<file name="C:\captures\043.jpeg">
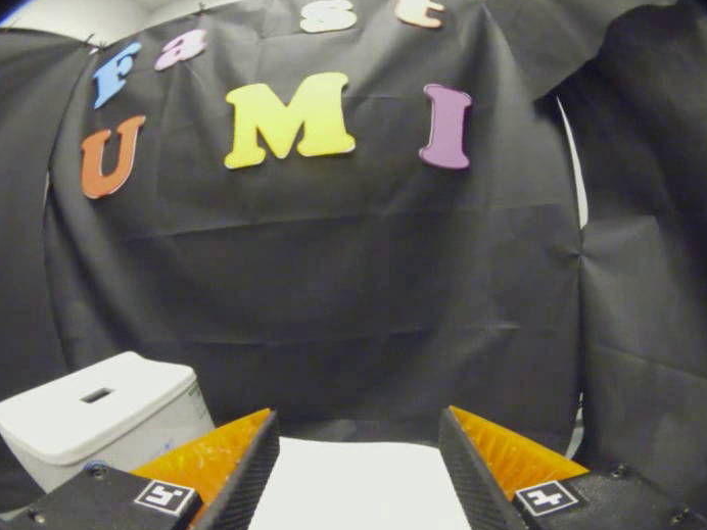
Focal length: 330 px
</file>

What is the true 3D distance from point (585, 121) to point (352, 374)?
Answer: 1.131 m.
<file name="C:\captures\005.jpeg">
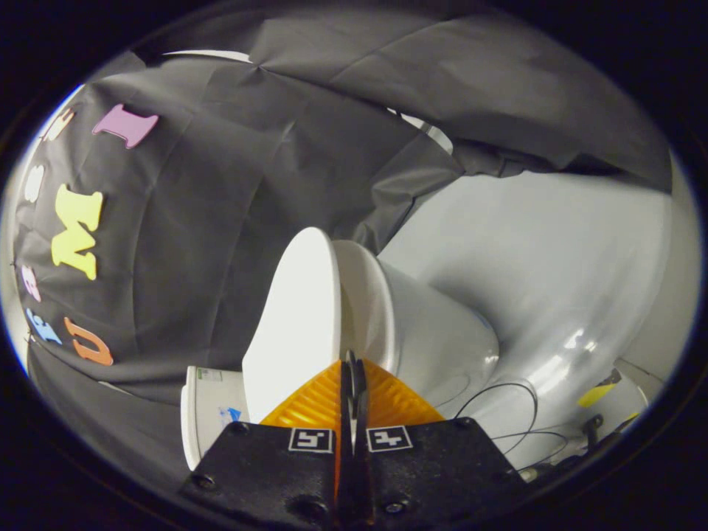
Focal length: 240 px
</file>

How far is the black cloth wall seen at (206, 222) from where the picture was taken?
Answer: 0.748 m.
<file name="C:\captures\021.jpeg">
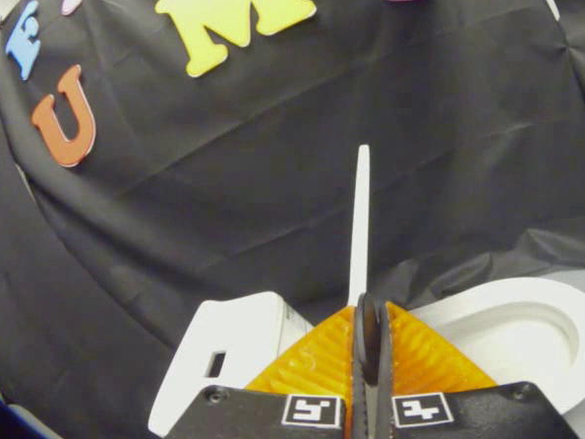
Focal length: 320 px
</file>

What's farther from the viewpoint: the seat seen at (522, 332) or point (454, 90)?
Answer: Point (454, 90).
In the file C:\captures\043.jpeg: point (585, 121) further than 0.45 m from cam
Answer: Yes.
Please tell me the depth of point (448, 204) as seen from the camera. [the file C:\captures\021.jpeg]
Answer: 0.982 m.
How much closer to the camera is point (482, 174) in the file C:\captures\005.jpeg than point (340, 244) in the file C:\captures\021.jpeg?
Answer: 0.355 m.
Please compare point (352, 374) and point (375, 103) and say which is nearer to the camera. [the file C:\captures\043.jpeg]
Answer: Point (375, 103).
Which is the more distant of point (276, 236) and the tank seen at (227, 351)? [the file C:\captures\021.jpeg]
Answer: Point (276, 236).
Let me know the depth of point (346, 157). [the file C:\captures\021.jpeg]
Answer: 0.897 m.
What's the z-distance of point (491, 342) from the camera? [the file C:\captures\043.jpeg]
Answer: 0.935 m.
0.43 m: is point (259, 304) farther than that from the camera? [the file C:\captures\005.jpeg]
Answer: Yes.
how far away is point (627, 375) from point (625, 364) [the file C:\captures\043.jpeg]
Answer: 0.037 m.
